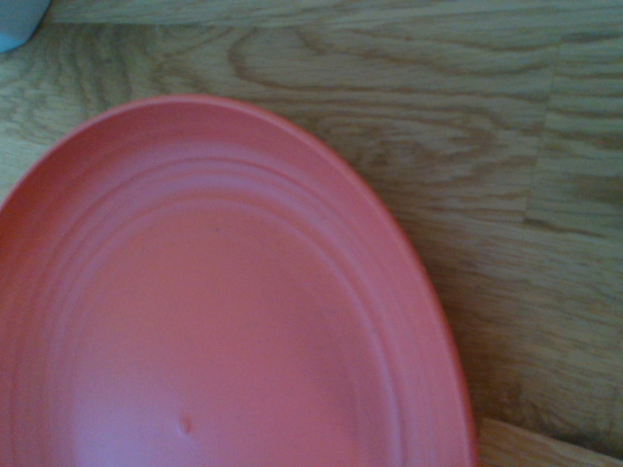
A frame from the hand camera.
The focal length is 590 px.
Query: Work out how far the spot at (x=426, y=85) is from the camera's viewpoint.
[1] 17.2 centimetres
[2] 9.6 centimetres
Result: [1] 17.2 centimetres
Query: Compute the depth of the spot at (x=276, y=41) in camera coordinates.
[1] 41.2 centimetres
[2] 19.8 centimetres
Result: [2] 19.8 centimetres
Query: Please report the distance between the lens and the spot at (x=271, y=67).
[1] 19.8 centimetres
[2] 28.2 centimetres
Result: [1] 19.8 centimetres
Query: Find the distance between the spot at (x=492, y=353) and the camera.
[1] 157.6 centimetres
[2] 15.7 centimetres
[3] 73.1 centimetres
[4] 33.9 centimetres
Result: [2] 15.7 centimetres
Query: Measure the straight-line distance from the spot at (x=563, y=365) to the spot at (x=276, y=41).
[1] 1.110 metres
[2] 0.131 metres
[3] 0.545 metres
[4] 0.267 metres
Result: [2] 0.131 metres
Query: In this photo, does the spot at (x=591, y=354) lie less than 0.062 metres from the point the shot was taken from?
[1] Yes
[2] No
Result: [2] No
